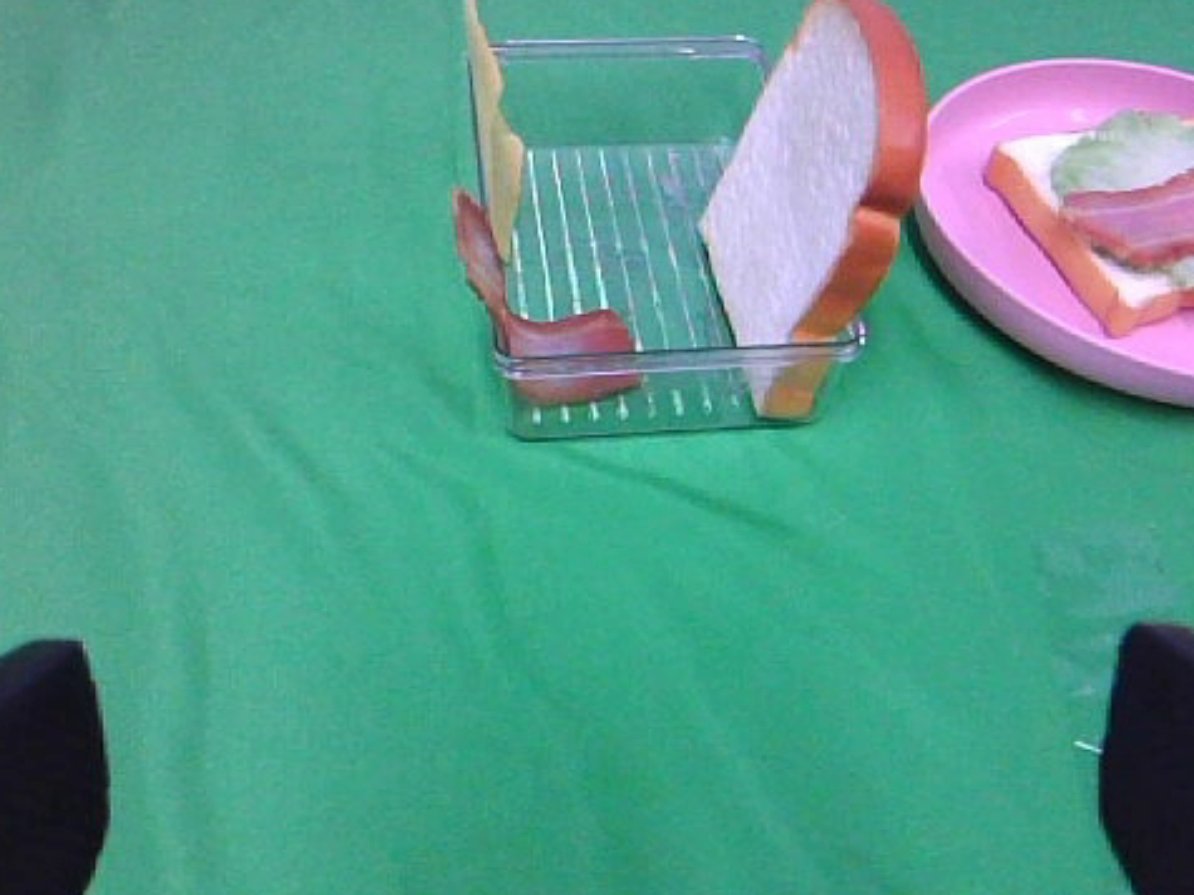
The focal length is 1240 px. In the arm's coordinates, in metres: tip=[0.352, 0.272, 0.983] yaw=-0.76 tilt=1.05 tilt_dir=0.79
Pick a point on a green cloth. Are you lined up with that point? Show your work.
Green cloth: pixel (612, 742)
Going straight down, the gripper lands: below the image
Gap right in the image ≈ 0.019 m
Gap up in the image ≈ 0.108 m
Image right, in the arm's axes = (cos(yaw), sin(yaw)) = (cos(-0.76), sin(-0.76)) = (0.725, -0.689)
Image up, in the arm's axes = (-sin(yaw), cos(yaw)) = (0.689, 0.725)
Move = gap right × image right + gap up × image up = 0.019 × (0.725, -0.689) + 0.108 × (0.689, 0.725) = (0.088, 0.065) m
Goal = tip + move = (0.352, 0.272) + (0.088, 0.065) = (0.440, 0.337) m
Length of the move = √(0.088² + 0.065²) = 0.109 m
Lined up (within 0.02 m)? 0.109 ≥ 0.02, so no
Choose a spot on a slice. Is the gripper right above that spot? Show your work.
Slice: pixel (818, 189)
Going straight down, the gripper lands: below the image
Gap right in the image ≈ 0.087 m
Gap up in the image ≈ 0.276 m
Image right, in the arm's axes = (cos(yaw), sin(yaw)) = (cos(-0.76), sin(-0.76)) = (0.725, -0.689)
Image up, in the arm's axes = (-sin(yaw), cos(yaw)) = (0.689, 0.725)
Move = gap right × image right + gap up × image up = 0.087 × (0.725, -0.689) + 0.276 × (0.689, 0.725) = (0.253, 0.140) m
Goal = tip + move = (0.352, 0.272) + (0.253, 0.140) = (0.605, 0.412) m
Length of the move = √(0.253² + 0.140²) = 0.289 m
Lined up (within 0.02 m)? 0.289 ≥ 0.02, so no
